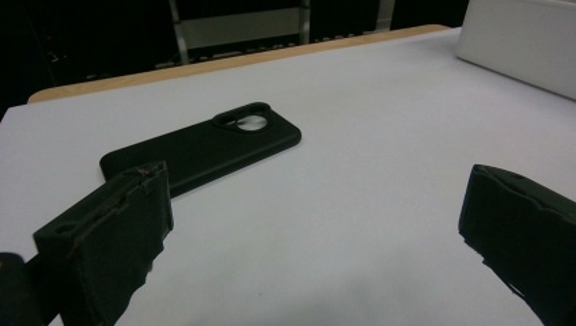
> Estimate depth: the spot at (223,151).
It's roughly 9.7 inches from the lens.
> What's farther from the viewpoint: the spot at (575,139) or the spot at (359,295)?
I think the spot at (575,139).
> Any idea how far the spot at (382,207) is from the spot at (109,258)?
About 7.3 inches.
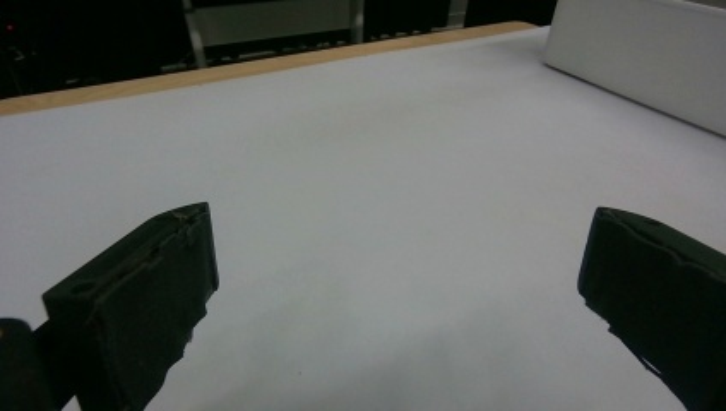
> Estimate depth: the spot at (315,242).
It's roughly 8.5 inches from the lens.
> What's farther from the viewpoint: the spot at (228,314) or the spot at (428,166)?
I think the spot at (428,166).
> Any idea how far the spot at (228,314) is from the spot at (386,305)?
About 3.0 inches.
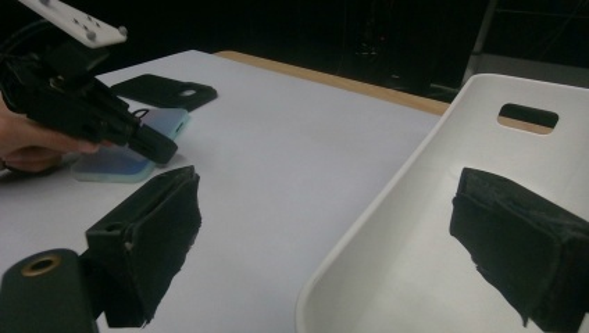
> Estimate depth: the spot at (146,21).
It's roughly 44.5 inches from the lens.
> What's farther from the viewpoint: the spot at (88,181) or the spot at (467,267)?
I think the spot at (88,181).
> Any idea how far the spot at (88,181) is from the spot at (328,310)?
About 11.1 inches.
